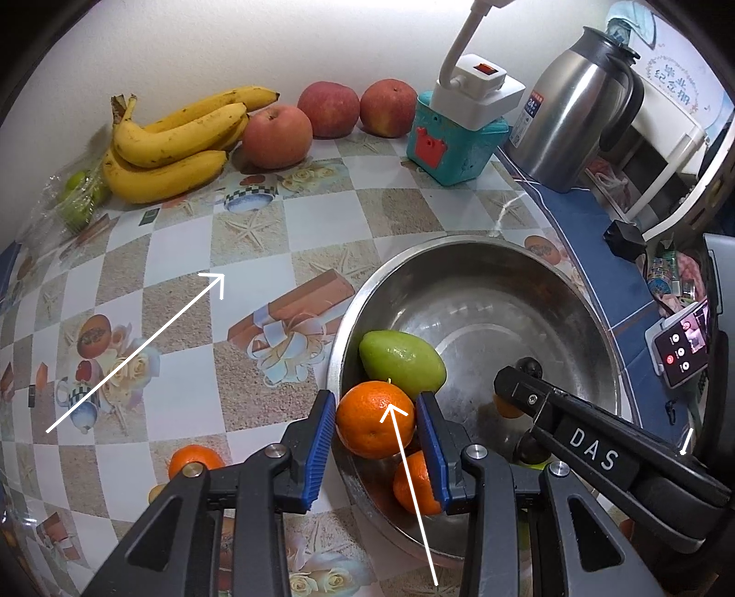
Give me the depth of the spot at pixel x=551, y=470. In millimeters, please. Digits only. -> 62
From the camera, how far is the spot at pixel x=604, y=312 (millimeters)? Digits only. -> 241
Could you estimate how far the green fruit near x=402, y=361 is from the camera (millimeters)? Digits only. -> 156
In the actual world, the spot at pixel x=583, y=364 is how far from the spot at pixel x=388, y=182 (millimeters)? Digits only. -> 255
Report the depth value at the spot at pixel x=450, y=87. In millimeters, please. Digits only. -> 161
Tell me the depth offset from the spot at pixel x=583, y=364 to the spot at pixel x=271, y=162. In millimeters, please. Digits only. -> 34
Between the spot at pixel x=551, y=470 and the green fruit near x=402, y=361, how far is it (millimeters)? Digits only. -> 103
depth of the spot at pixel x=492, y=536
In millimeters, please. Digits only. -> 44
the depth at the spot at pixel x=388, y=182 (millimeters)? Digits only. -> 259
